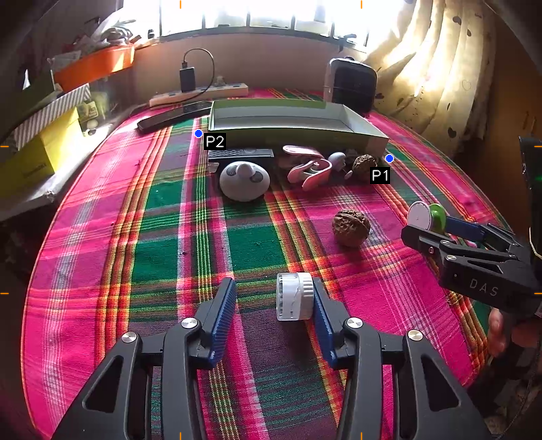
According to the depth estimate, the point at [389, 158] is 27.2cm from the camera.
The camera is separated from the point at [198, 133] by 27.9cm.
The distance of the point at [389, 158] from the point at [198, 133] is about 29.4cm.
